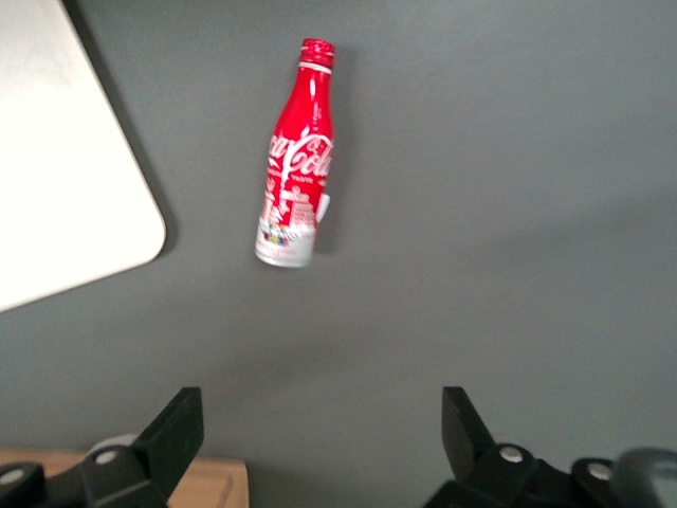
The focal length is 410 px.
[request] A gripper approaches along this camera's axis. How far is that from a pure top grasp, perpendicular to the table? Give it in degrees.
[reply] Approximately 14 degrees
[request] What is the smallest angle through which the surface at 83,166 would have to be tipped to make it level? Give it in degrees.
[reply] Approximately 2 degrees
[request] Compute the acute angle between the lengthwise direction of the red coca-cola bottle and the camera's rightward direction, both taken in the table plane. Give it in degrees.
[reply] Approximately 78 degrees
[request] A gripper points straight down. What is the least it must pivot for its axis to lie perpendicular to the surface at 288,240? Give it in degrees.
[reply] Approximately 12 degrees
